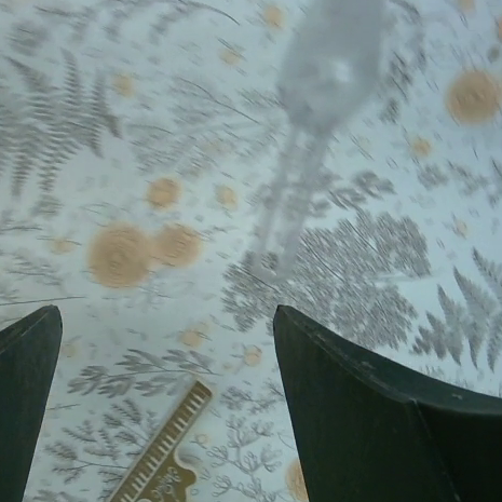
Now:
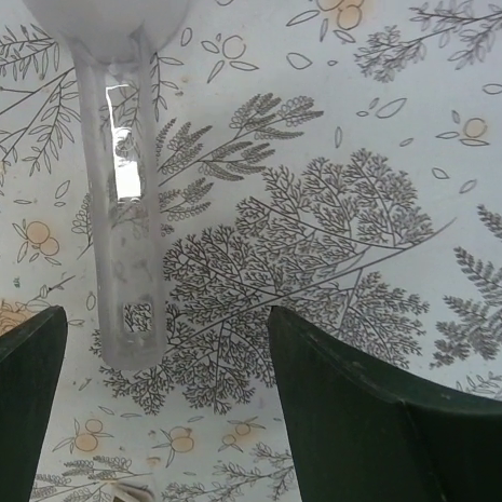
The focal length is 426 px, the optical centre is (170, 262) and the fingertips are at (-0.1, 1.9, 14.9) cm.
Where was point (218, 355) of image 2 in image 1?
[297, 305]
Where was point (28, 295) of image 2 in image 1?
[202, 228]
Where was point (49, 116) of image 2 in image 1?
[262, 138]
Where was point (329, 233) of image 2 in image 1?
[379, 254]
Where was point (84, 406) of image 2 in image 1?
[202, 312]
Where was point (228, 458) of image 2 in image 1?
[275, 378]
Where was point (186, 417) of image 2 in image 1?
[261, 340]
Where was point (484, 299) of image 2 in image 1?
[445, 320]
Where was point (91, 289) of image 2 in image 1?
[242, 238]
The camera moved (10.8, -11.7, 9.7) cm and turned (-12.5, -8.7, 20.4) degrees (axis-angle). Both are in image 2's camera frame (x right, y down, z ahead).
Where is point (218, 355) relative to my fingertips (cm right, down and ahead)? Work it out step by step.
Match in image 1: (297, 305)
Lens distortion: small
Without the rotation = (297, 305) rotated by (12.5, 8.7, -20.4) degrees = (363, 150)
Disparity in y = 150 - 355 = -205 px
Pixels from centre = 150 - 262 = -112 px
Depth = (focal length * move down - pixels from centre * move ahead) / disparity = (426 * (-11.7) - (-112) * 9.7) / (-205) = (-4984.2 - (-1086.4)) / (-205) = -3897.8 / (-205) = 19.0 cm
Right of the camera = (x - centre x) * depth / focal length = (218 - 170) * 19.0 / 426 = 2.1 cm
Down from the camera = (y - centre y) * depth / focal length = (355 - 262) * 19.0 / 426 = 4.1 cm
Offset = (right, down, depth) - fingertips = (2.1, 4.1, 19.0) - (-0.1, 1.9, 14.9) = (2.2, 2.2, 4.1) cm
Between the fingers? no
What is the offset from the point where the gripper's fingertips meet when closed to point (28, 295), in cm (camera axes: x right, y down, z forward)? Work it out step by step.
Match in image 1: (202, 228)
Lens distortion: small
Without the rotation = (202, 228) rotated by (12.5, 8.7, -20.4) degrees = (238, 110)
Disparity in x = 238 - 28 = 210 px
Pixels from centre = 238 - 170 = 68 px
Depth = (focal length * move right - pixels from centre * move ahead) / disparity = (426 * 10.8 - 68 * 9.7) / 210 = (4600.8 - 659.6) / 210 = 3941.2 / 210 = 18.8 cm
Right of the camera = (x - centre x) * depth / focal length = (28 - 170) * 18.8 / 426 = -6.3 cm
Down from the camera = (y - centre y) * depth / focal length = (295 - 262) * 18.8 / 426 = 1.5 cm
Offset = (right, down, depth) - fingertips = (-6.3, 1.5, 18.8) - (-0.1, 1.9, 14.9) = (-6.2, -0.4, 3.9) cm
Between the fingers? no
